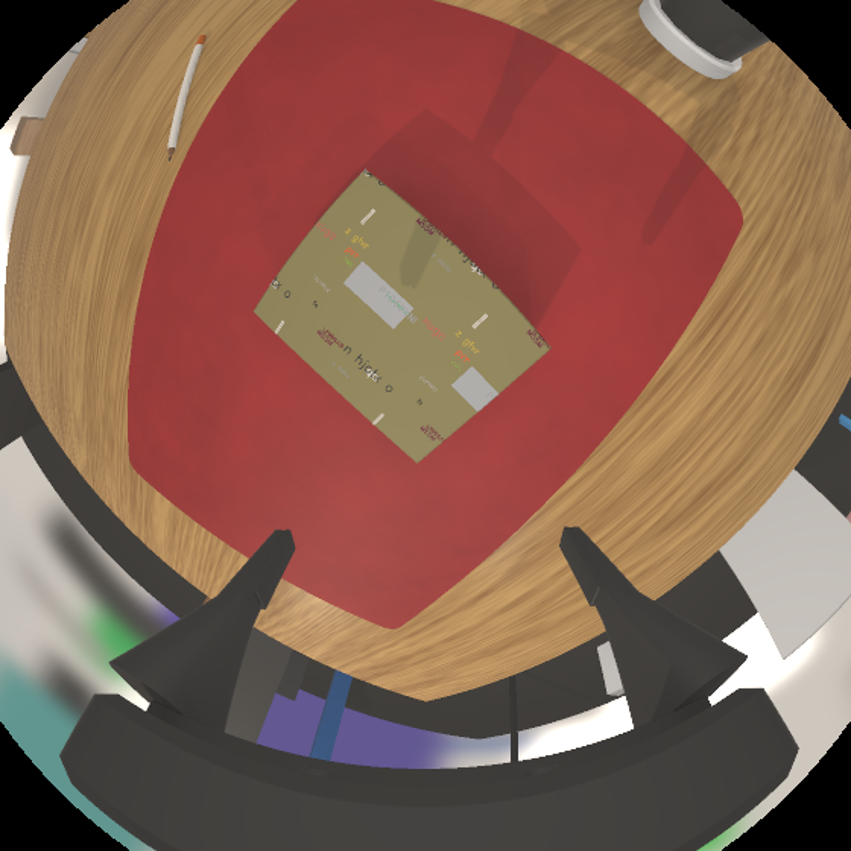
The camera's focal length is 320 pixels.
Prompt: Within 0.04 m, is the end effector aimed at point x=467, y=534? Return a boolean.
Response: False

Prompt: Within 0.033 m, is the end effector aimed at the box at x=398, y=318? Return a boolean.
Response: False

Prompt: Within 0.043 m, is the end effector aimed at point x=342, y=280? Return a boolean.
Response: False

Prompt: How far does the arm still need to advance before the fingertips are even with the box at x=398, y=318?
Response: 55 mm forward.

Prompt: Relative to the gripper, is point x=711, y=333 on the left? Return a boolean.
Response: False

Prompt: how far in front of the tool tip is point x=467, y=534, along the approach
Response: That'd be 111 mm.

